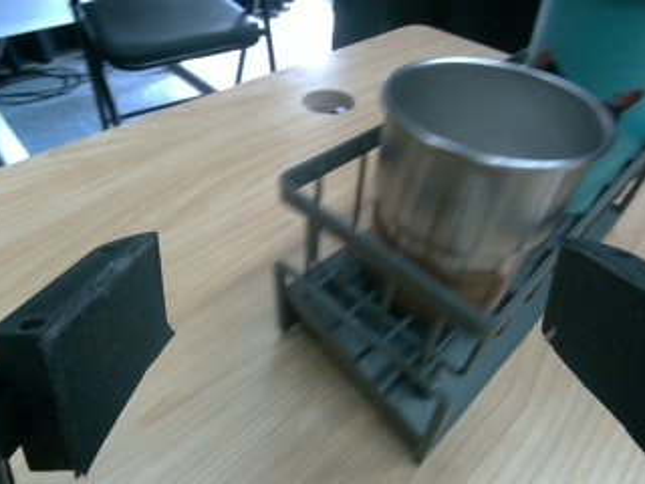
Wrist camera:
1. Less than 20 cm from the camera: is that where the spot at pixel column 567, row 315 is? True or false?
true
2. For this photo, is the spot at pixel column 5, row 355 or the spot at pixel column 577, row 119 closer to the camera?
the spot at pixel column 5, row 355
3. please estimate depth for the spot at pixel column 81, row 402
6.6 cm
